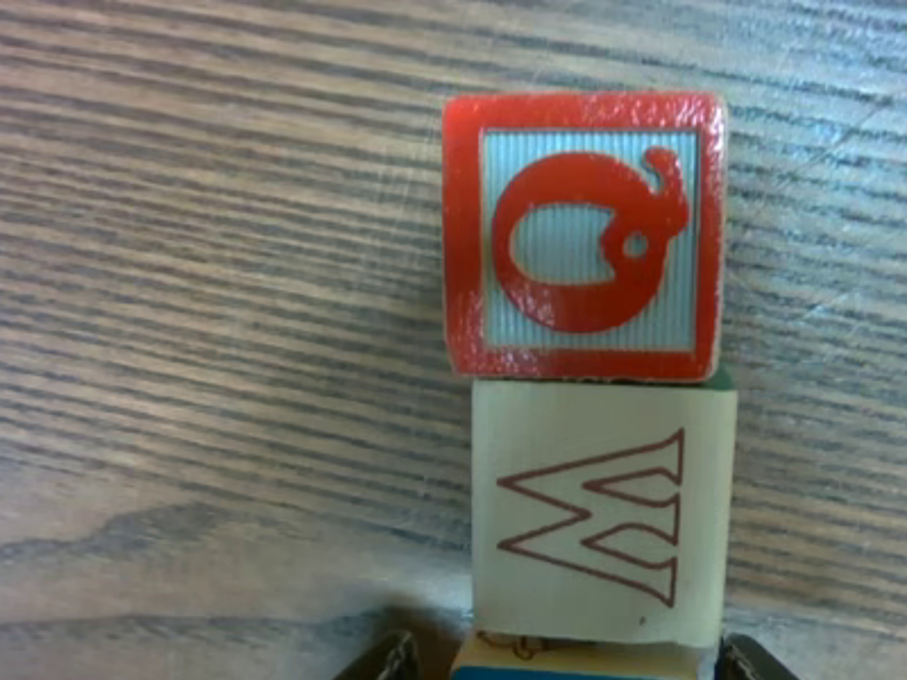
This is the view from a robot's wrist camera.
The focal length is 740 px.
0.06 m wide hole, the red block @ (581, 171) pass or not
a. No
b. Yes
b.
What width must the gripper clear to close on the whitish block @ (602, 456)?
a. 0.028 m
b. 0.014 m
a.
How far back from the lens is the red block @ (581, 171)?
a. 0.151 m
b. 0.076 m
b.
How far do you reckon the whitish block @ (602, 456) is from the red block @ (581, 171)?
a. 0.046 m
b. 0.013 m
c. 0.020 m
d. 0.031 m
d.
